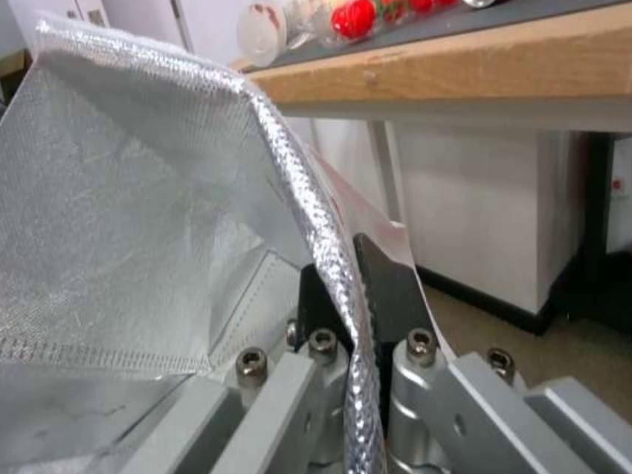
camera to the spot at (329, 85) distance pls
It's 29.6 centimetres away.
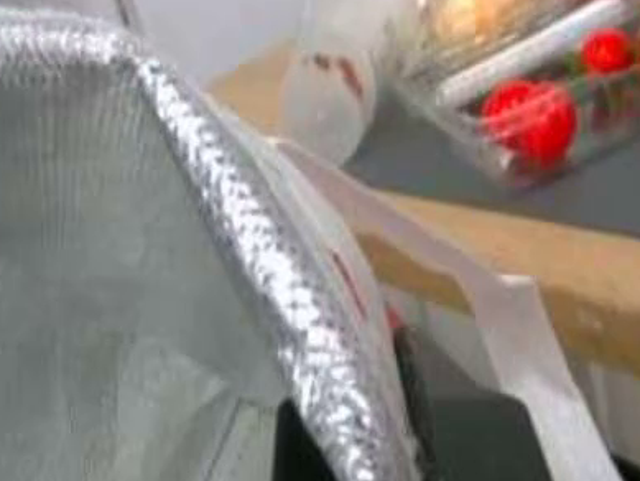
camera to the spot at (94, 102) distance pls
It's 13.7 centimetres away.
